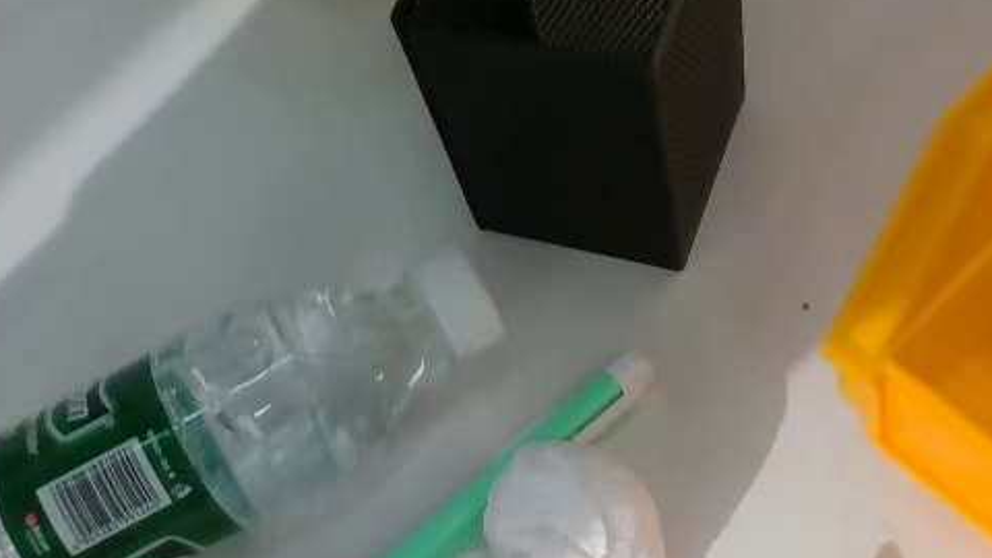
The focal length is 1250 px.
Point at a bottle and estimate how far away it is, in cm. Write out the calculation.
Pixel: (211, 439)
Edge pixels: (166, 345), (247, 528)
Size in the image = √((247 - 166)² + (528 - 345)²) = 200 px
Actual size ≈ 5.8 cm
Distance from the camera = focal length · actual size / size in the image = 1250 · 5.8 / 200 = 36.2 cm
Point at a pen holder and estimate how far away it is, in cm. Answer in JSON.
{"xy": [571, 5], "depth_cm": 40.2}
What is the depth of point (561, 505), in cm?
32.3
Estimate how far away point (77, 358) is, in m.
0.439
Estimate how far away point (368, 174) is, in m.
0.445
